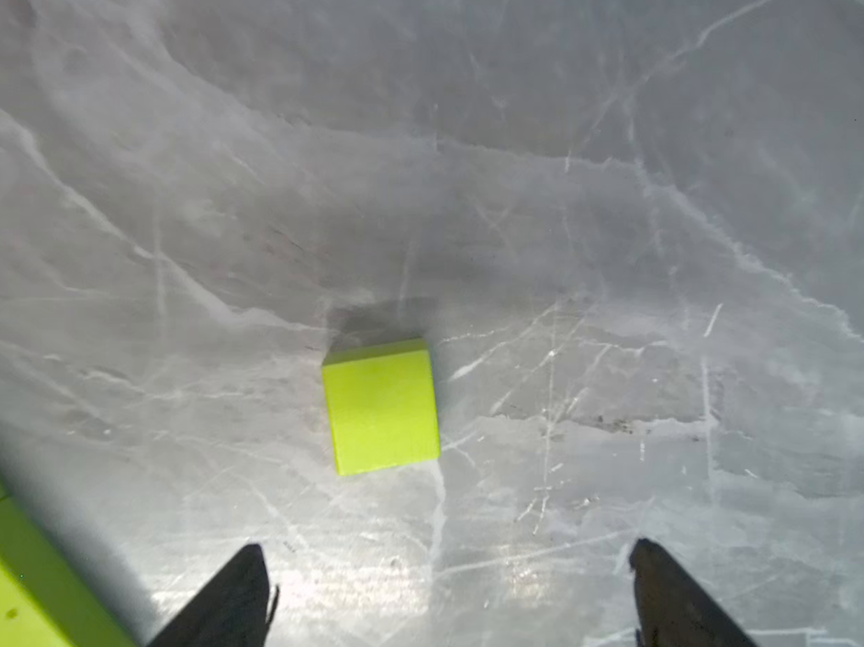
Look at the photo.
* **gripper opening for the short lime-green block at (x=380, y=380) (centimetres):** 3
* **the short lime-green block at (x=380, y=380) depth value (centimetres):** 13
